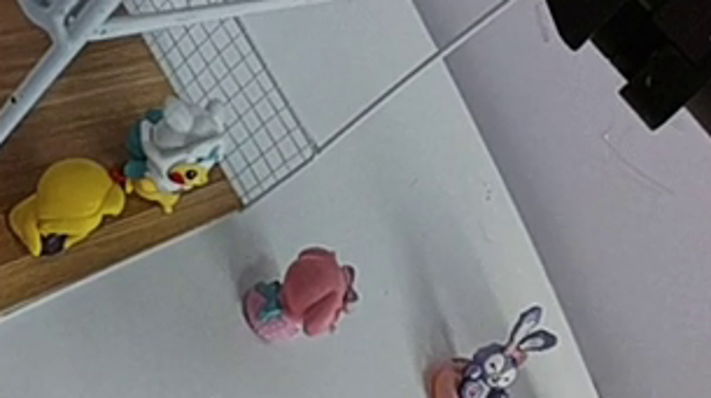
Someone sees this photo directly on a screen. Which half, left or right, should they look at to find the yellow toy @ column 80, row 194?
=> left
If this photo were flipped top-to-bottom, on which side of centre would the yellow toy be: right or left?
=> left
